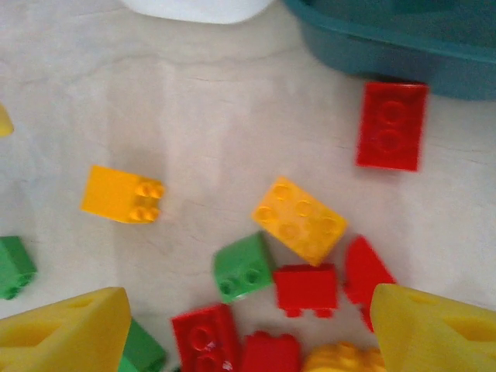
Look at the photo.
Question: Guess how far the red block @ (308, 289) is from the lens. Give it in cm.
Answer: 15.7 centimetres.

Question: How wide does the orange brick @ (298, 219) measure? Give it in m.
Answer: 0.031 metres.

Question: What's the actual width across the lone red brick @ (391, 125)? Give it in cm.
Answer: 3.1 centimetres.

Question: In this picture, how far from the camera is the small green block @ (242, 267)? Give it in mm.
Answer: 170 millimetres.

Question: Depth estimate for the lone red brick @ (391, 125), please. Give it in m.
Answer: 0.164 metres.

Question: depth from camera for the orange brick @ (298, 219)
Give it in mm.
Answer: 174 millimetres.

